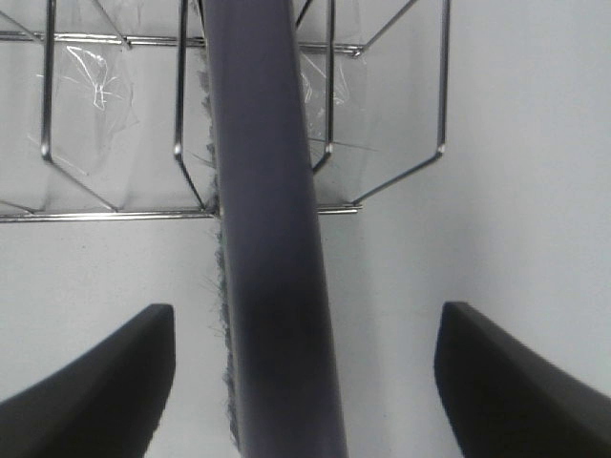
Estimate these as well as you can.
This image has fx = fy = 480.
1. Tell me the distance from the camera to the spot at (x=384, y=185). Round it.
It's about 0.26 m away.
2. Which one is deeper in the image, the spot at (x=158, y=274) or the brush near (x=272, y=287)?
The spot at (x=158, y=274) is deeper.
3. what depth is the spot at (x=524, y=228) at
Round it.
About 0.27 m from the camera.
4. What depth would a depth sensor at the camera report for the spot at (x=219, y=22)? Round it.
Close to 0.16 m.
